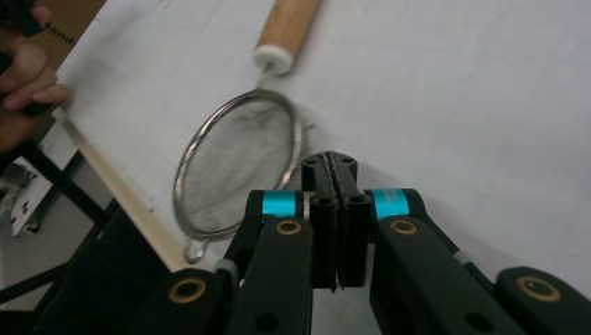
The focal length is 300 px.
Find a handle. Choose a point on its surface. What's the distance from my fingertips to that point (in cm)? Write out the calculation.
Where the fingertips would meet: pixel (318, 190), depth ≈ 11.2 cm
Handle: pixel (290, 17), depth ≈ 14.9 cm
Forward = object depth - fingertip depth = 14.9 - 11.2 = 3.7 cm
Right of the fingertips ≈ -1.1 cm
Down from the fingertips ≈ -8.3 cm
Straight-line distance = sqrt(forward^2 + right^2 + down^2) = sqrt(3.7^2 + (-1.1)^2 + (-8.3)^2) = 9.2 cm
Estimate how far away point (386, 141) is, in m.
0.109
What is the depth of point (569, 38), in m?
0.091
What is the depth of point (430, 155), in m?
0.099
